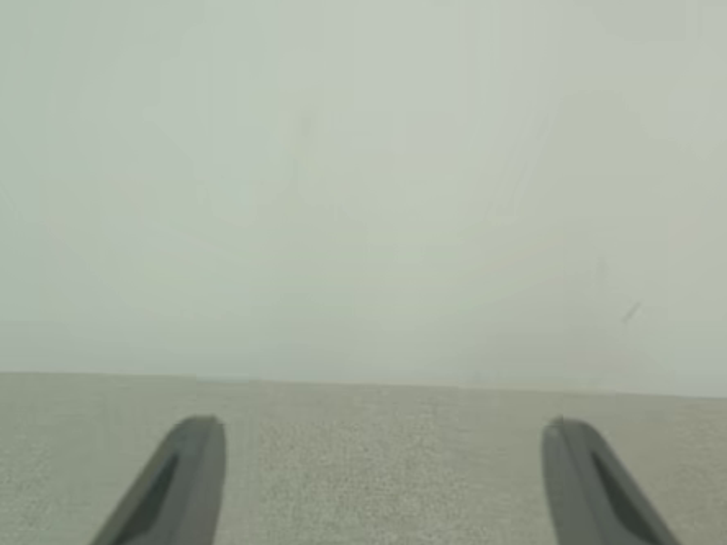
1. What's the depth to the point at x=123, y=396? Roughly is fine.
About 0.46 meters
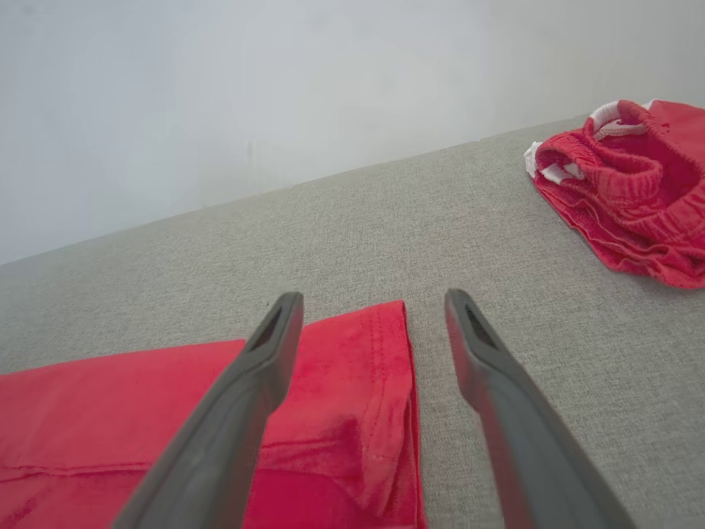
2. What's the depth to the point at x=142, y=76? Roughly is fine.
About 0.52 meters
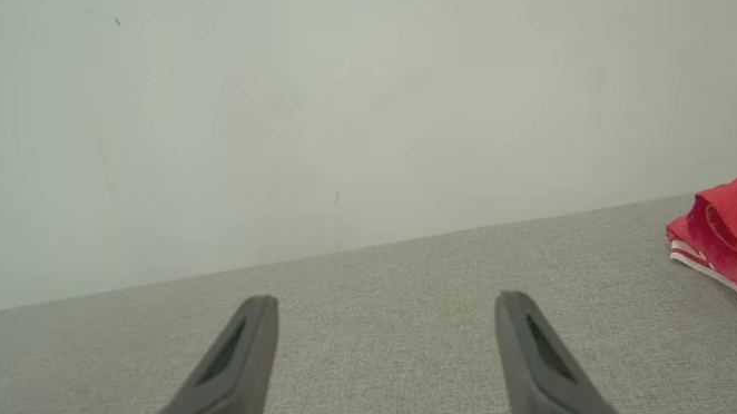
3. What's the depth to the point at x=314, y=102? Roughly is fine.
About 0.65 meters
